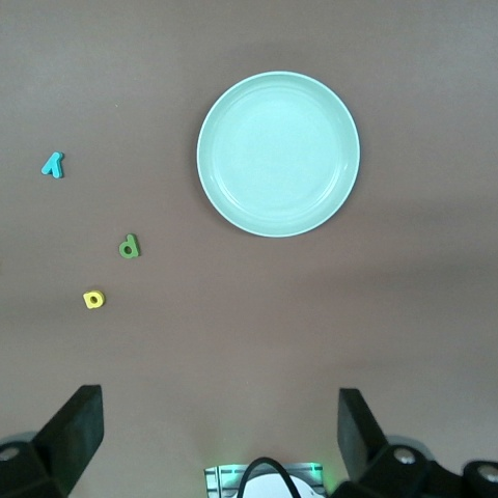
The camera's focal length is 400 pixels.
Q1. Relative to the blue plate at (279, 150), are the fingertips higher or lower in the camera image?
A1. The fingertips are lower in the camera image.

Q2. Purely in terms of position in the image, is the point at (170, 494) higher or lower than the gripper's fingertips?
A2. In the image, the point at (170, 494) appears lower than the gripper's fingertips.

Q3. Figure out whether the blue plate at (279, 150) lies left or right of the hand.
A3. Right for the blue plate at (279, 150).

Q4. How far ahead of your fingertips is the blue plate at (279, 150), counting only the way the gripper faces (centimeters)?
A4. About 36.4 centimeters, forward only.

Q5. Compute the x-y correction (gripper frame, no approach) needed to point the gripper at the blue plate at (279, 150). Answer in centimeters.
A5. Move the gripper 5.1 centimeters to the right and 14.5 centimeters up.

